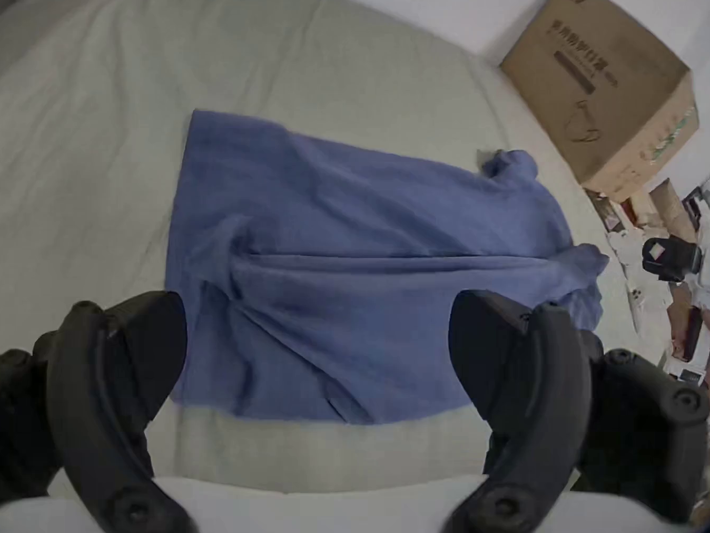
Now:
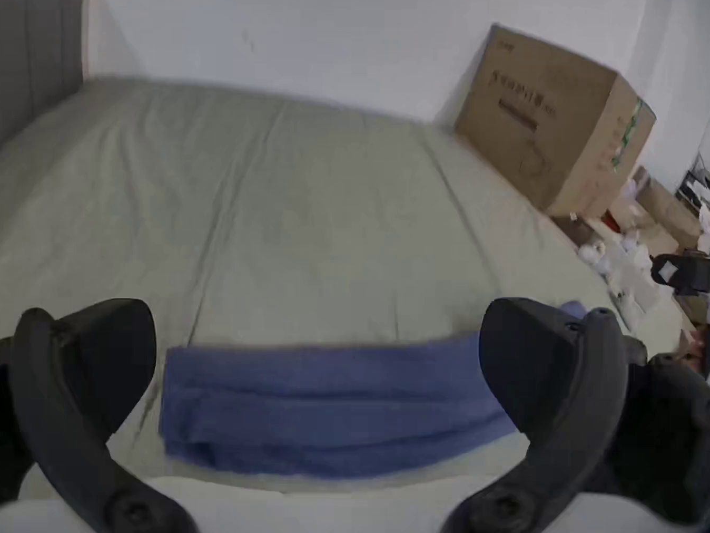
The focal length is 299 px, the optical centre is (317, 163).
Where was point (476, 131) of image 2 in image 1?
[522, 75]
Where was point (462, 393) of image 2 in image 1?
hidden
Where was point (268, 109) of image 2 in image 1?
[305, 2]
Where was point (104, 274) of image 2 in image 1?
[69, 213]
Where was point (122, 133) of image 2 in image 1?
[119, 12]
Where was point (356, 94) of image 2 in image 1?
[404, 4]
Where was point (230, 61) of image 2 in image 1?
out of view
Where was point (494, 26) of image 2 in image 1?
out of view
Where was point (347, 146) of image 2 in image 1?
[397, 60]
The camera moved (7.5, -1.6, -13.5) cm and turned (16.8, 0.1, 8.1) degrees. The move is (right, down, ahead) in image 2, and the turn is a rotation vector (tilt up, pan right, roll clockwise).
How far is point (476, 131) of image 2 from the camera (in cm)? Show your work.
Match in image 1: (522, 75)
Lens distortion: too large to triangulate
Depth ≈ 112.4 cm
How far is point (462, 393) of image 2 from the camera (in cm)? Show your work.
Match in image 1: hidden, so can't triangulate
Depth ≈ 27.0 cm
